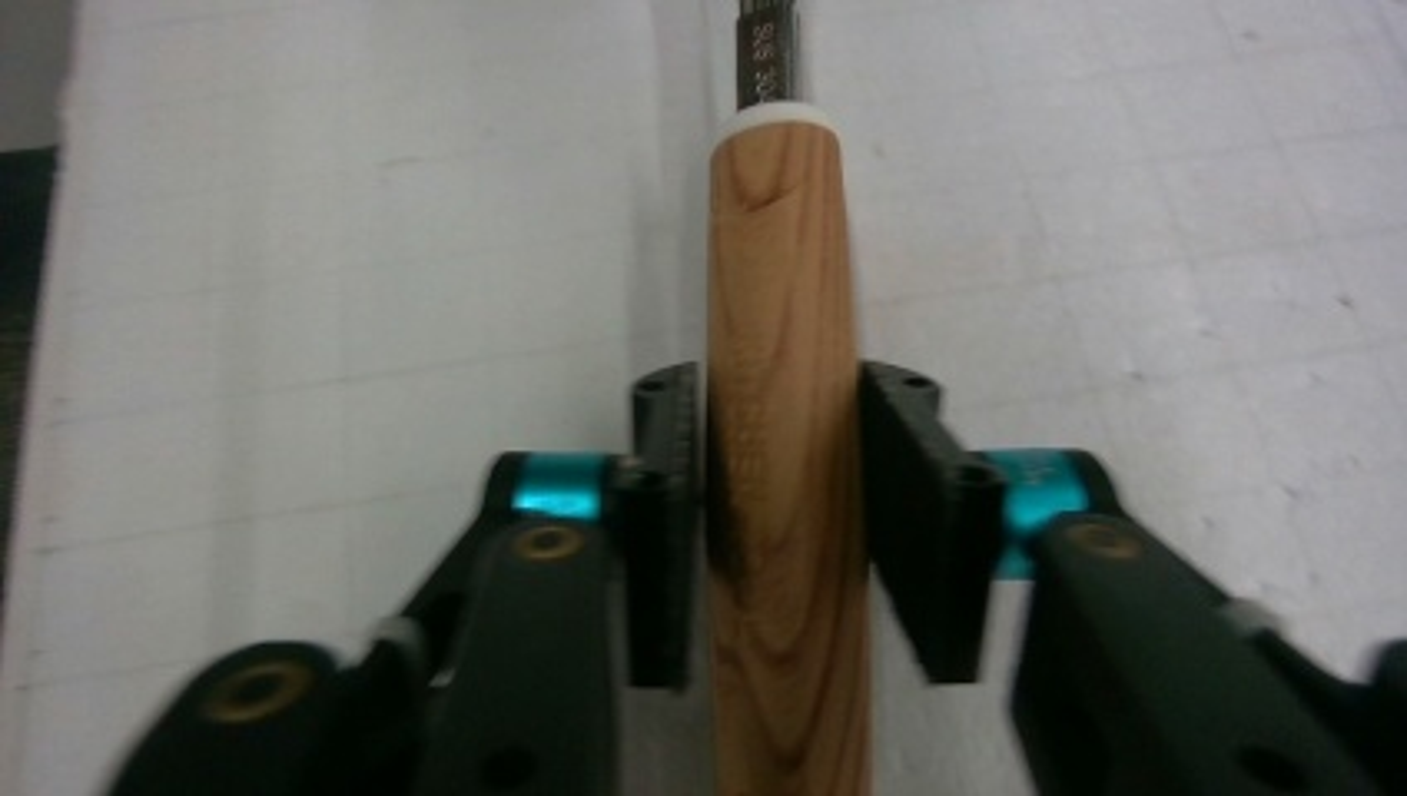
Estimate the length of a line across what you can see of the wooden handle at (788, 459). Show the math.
Physical size ≈ 1.7 cm
Edges: (709, 462), (859, 457)
Size in the image = √((859 − 709)² + (462 − 457)²) = 150 px
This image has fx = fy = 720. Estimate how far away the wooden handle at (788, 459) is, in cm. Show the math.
Distance = focal length × physical size ÷ size in the image = 720 × 1.7 ÷ 150 = 8.2 cm
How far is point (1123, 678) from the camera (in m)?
0.050
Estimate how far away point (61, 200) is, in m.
0.127
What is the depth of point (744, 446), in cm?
8.1
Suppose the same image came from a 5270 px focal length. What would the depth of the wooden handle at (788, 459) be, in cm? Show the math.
Distance = focal length × physical size ÷ size in the image = 5270 × 1.7 ÷ 150 = 59.7 cm
